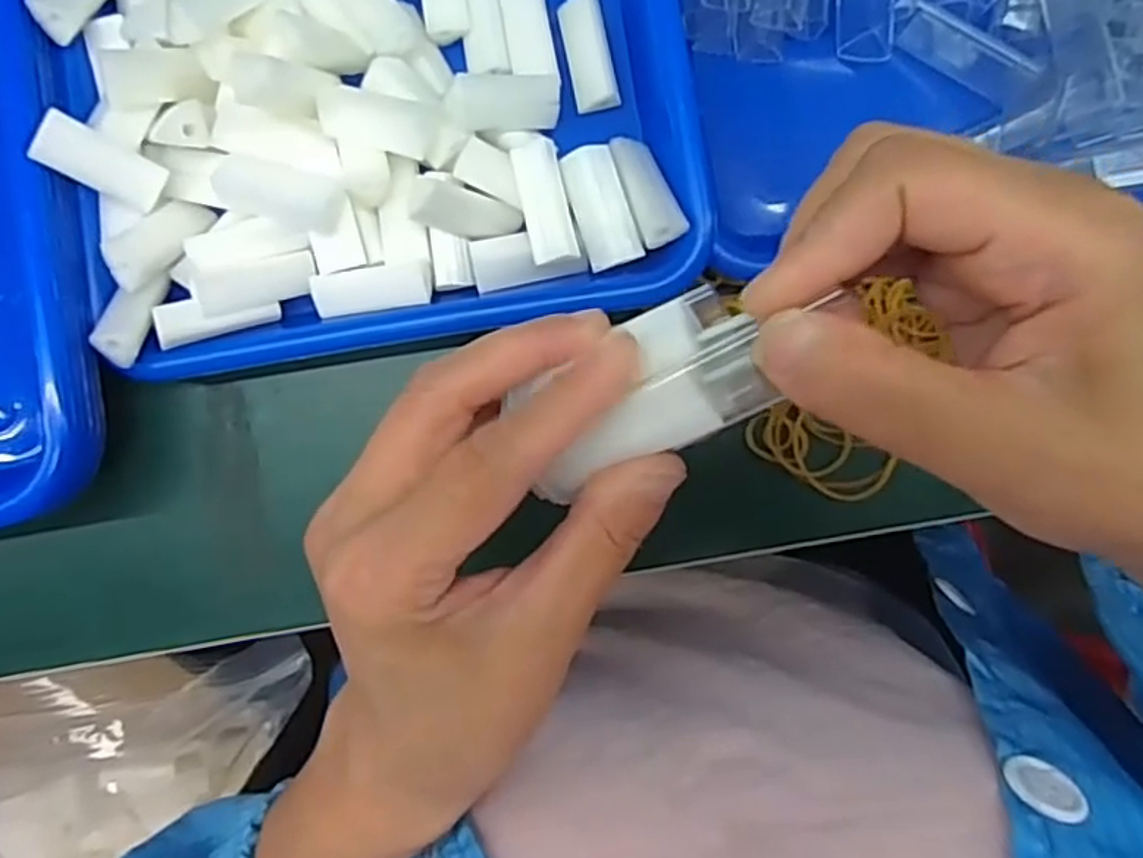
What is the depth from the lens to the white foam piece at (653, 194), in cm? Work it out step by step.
Opposite edges: (621, 137), (662, 248)
True size across the view ≈ 4.5 cm
Apparent size = sqrt((662 - 621)^2 + (248 - 137)^2) = 118 px
Focal length ≈ 830 px
Distance from the camera = focal length * true size / apparent size = 830 * 4.5 / 118 = 31.7 cm
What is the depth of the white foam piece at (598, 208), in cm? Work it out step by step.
Opposite edges: (578, 147), (619, 266)
True size across the view ≈ 4.8 cm
Apparent size = sqrt((619 - 578)^2 + (266 - 147)^2) = 126 px
Distance from the camera = focal length * true size / apparent size = 830 * 4.8 / 126 = 31.6 cm
